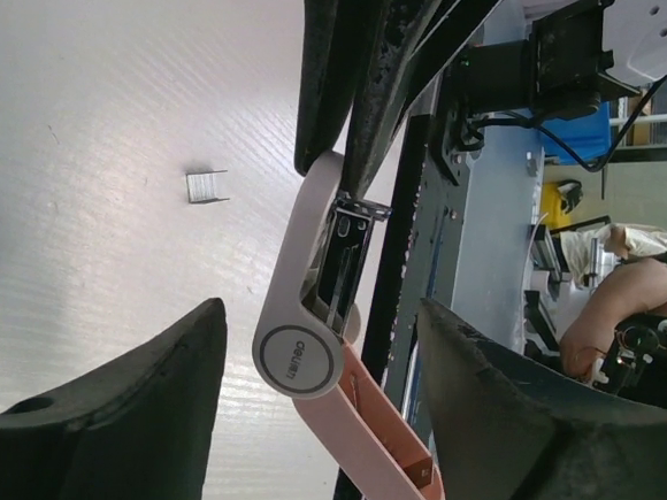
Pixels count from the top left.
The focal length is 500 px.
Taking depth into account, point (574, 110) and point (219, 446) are 38.1 cm apart.
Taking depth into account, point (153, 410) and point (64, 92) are 12.2 cm apart.
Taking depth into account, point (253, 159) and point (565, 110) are 30.5 cm apart.
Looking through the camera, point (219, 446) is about 22.6 cm away.
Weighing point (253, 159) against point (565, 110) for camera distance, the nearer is point (253, 159).
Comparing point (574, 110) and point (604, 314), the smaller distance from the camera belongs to point (574, 110).
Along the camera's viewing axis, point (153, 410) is 8.6 cm out.
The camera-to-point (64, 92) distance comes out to 15.9 cm.
